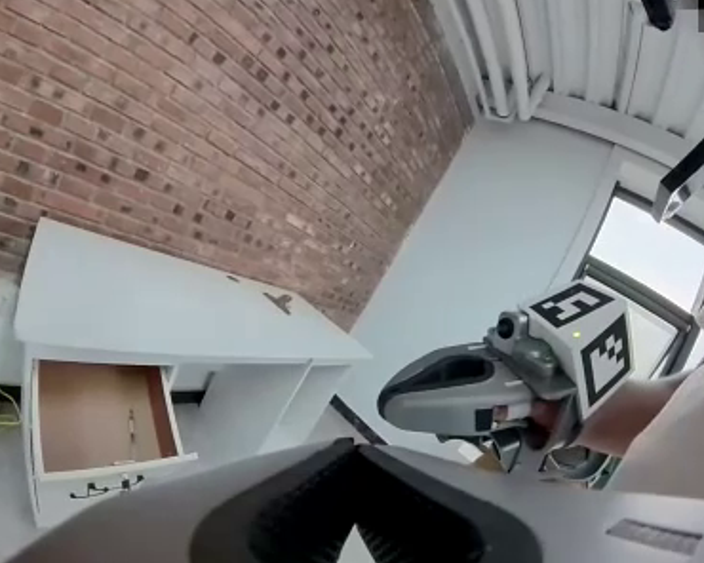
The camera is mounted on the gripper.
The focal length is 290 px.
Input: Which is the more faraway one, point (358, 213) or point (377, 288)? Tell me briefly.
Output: Point (377, 288) is the farther one.
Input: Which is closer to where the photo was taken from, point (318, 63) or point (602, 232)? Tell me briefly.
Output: It's point (318, 63).
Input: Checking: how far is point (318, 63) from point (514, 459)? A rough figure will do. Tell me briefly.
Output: About 1416 mm, straight-line.
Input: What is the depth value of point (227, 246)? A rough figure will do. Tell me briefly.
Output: 1194 mm, roughly.
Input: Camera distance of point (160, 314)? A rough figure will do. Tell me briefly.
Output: I'd say 618 mm.
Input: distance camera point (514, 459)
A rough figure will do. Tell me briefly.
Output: I'd say 194 mm.
